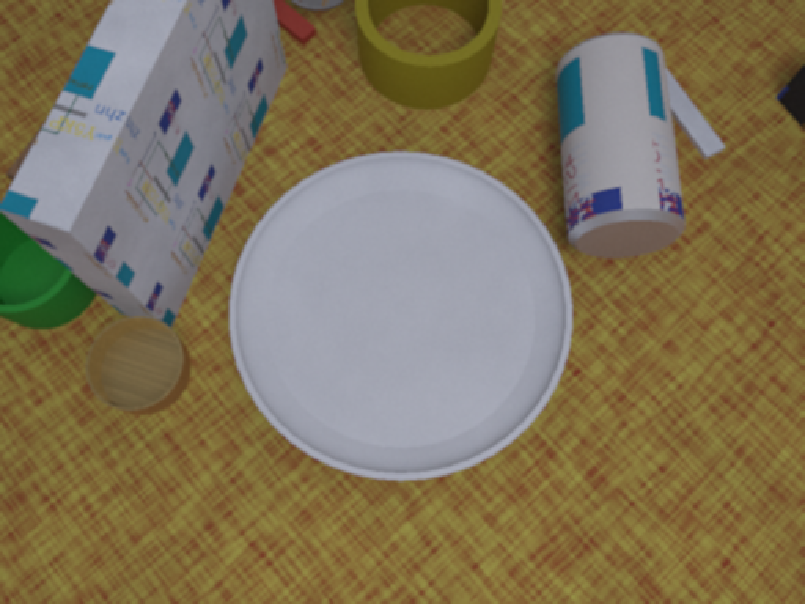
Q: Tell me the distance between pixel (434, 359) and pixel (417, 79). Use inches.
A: Approximately 6.9 inches
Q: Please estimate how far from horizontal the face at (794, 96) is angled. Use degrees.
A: Approximately 90°
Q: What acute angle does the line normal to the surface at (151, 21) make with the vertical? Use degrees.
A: Approximately 0°
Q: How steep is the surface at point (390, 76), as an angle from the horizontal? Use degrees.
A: Approximately 90°
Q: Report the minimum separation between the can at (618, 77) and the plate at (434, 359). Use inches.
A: Approximately 0.3 inches
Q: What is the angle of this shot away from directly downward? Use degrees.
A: Approximately 18°
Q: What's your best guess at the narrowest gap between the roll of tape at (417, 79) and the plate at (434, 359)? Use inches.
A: Approximately 1.7 inches
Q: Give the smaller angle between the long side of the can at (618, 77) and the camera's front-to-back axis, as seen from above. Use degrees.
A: Approximately 2°
